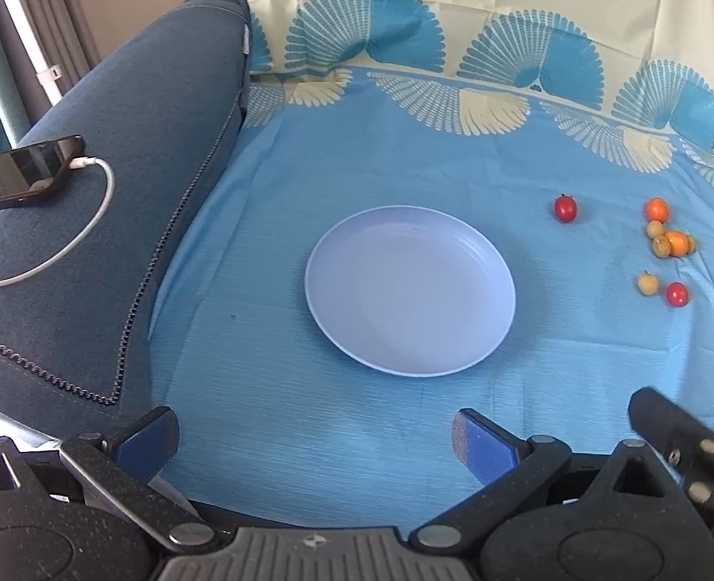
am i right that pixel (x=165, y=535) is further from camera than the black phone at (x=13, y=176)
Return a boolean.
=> false
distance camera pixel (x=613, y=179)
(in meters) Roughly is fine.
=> approximately 0.51 meters
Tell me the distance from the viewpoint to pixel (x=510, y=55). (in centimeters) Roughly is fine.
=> approximately 57 centimeters
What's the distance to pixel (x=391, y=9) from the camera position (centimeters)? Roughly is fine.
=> approximately 54 centimeters
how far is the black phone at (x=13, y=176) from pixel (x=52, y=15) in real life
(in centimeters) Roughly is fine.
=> approximately 69 centimeters
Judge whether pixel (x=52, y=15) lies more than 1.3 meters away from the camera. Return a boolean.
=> false
